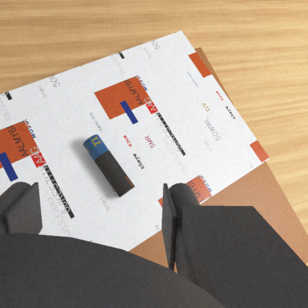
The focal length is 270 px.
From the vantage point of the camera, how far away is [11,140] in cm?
19.9

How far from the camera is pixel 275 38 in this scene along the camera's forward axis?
374 mm

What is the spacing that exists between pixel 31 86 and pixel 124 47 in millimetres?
124

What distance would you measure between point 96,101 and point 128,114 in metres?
0.029

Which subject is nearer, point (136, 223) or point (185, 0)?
point (136, 223)

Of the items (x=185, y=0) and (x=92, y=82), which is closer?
(x=92, y=82)

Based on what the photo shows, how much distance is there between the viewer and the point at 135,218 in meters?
0.208

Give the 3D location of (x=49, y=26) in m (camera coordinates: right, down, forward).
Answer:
(-0.111, -0.135, 0.281)

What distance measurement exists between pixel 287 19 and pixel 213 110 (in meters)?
0.234

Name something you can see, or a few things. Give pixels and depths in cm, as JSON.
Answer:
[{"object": "book", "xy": [137, 123], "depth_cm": 23.5}, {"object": "battery", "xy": [108, 165], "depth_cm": 20.1}]

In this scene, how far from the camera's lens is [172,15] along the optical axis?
0.335m

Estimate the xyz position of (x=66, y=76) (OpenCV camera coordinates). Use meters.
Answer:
(-0.075, -0.066, 0.229)

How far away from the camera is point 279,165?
30.9 centimetres

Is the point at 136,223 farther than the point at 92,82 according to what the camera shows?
No

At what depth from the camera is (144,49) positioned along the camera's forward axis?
0.858 feet

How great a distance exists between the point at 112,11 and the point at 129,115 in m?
0.152

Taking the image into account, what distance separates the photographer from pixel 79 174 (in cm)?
20.6

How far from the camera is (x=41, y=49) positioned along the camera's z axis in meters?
0.270
